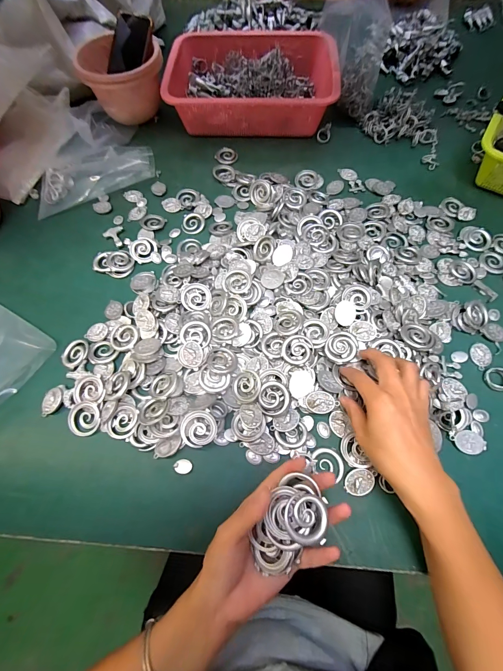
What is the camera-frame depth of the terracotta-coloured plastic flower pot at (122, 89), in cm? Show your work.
Opposite edges: (112, 35), (112, 119)
Physical size across the line of sight ≈ 15.8 cm
Apparent size = 119 − 35 = 84 px
Focal length ≈ 310 px
Distance = focal length × physical size ÷ apparent size = 310 × 15.8 ÷ 84 = 58.3 cm
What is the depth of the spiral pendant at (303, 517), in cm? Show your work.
Opposite edges: (306, 494), (306, 547)
Physical size across the line of sight ≈ 4.4 cm
Apparent size = 547 − 494 = 53 px
Distance = focal length × physical size ÷ apparent size = 310 × 4.4 ÷ 53 = 25.7 cm
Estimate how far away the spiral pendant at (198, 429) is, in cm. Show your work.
Opposite edges: (198, 410), (198, 448)
Physical size across the line of sight ≈ 4.2 cm
Apparent size = 448 − 410 = 38 px
Distance = focal length × physical size ÷ apparent size = 310 × 4.2 ÷ 38 = 34.3 cm
